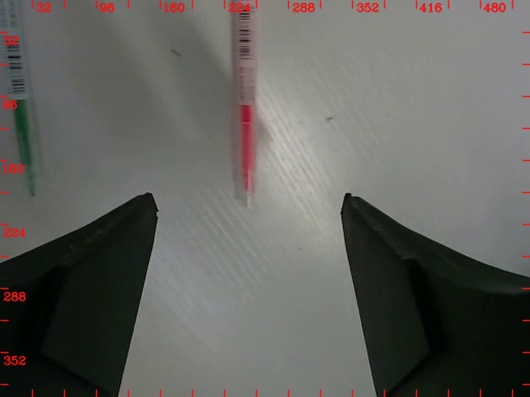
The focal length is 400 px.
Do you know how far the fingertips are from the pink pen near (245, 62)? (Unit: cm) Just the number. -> 7.7
